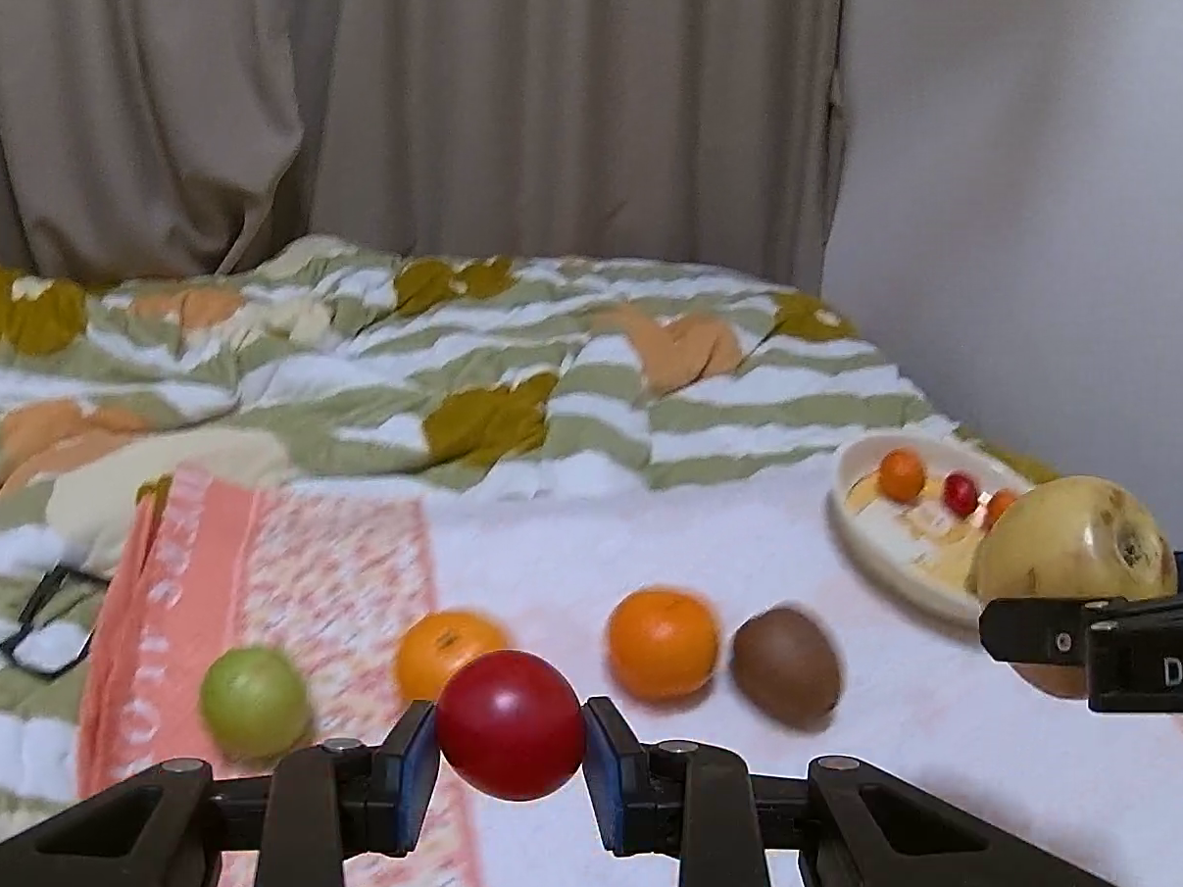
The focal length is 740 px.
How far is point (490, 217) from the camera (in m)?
1.41
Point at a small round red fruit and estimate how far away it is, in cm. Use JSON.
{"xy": [511, 724], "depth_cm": 13.5}
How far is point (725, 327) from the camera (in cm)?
104.5
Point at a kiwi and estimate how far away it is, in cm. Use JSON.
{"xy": [788, 675], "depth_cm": 32.9}
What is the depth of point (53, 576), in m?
0.65
